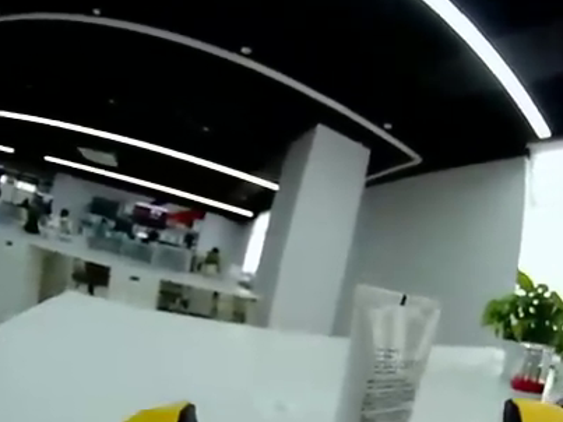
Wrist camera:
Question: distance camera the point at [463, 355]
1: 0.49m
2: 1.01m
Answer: 2

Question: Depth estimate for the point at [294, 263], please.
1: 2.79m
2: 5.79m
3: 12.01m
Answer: 1

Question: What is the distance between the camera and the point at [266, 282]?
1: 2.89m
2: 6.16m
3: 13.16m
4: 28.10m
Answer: 1

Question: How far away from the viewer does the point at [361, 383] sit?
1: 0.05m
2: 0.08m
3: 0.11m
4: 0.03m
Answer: 3

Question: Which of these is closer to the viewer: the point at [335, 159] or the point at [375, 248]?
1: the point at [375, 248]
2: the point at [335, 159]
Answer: 2

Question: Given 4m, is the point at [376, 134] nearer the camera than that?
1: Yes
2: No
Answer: 1

